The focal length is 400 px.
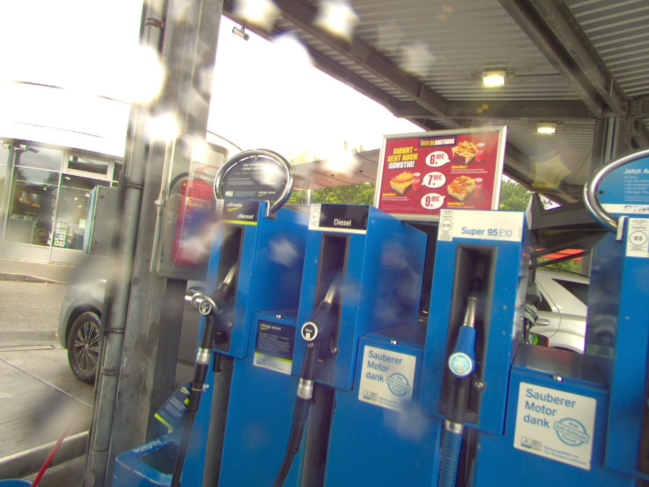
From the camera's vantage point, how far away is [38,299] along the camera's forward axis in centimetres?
761

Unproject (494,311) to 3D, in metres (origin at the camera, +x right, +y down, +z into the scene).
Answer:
(0.92, 0.36, 2.21)

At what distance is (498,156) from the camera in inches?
45.6

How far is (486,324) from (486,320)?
0.09 ft

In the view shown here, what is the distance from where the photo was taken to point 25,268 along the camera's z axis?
1036cm

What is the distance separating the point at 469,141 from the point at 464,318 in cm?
125

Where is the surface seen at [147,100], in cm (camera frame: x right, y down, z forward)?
(-89, -68, 198)

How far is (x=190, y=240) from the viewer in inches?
68.0

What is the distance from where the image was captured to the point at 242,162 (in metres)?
1.49

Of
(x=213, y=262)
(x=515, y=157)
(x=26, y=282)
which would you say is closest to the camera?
(x=515, y=157)

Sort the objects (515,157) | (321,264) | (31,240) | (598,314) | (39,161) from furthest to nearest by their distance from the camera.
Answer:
(39,161) > (31,240) > (321,264) > (515,157) > (598,314)

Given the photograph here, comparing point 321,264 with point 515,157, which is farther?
point 321,264

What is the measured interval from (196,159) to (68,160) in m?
13.7

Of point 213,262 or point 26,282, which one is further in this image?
point 26,282

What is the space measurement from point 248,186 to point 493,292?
1.51 metres

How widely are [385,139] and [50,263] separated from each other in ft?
47.8

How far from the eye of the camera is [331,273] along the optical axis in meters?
1.80

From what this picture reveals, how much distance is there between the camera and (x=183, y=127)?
1.95 meters

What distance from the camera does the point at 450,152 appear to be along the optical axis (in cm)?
140

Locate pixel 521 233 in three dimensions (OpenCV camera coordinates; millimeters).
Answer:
(664, -30, 1377)

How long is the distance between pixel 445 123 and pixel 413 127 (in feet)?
0.38

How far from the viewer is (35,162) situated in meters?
15.5

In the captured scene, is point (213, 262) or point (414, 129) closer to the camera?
point (414, 129)
